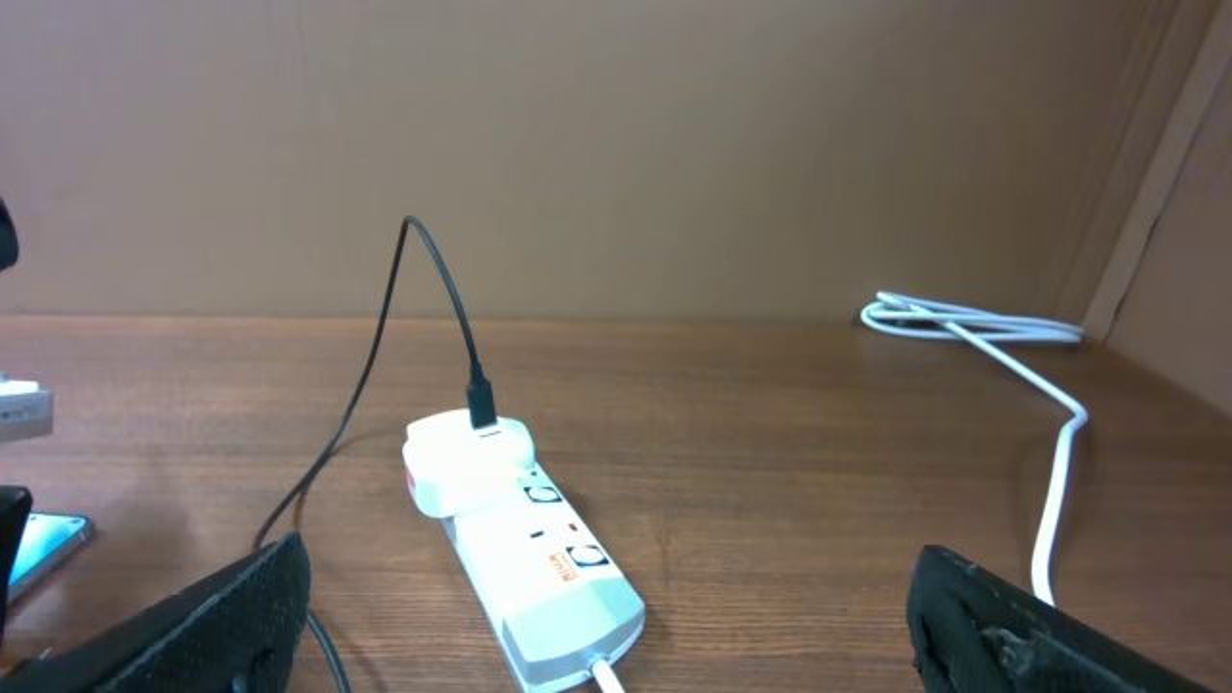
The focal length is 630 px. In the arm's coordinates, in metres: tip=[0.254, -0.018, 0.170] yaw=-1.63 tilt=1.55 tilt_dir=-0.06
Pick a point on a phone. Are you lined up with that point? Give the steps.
Phone: pixel (58, 532)
Where the gripper would land if lowered straight down: below the picture
Gap right in the picture: about -0.293 m
Gap up in the picture: about 0.185 m
Picture right, in the arm's axes = (cos(yaw), sin(yaw)) = (cos(-1.63), sin(-1.63)) = (-0.059, -0.998)
Picture up, in the arm's axes = (-sin(yaw), cos(yaw)) = (0.998, -0.059)
Move = gap right * picture right + gap up * picture up = -0.293 * (-0.059, -0.998) + 0.185 * (0.998, -0.059) = (0.202, 0.281) m
Goal = tip + move = (0.254, -0.018) + (0.202, 0.281) = (0.456, 0.263) m
Length of the move = sqrt(0.202^2 + 0.281^2) = 0.346 m
Lined up (within 0.02 m)? 0.346 >= 0.02, so no
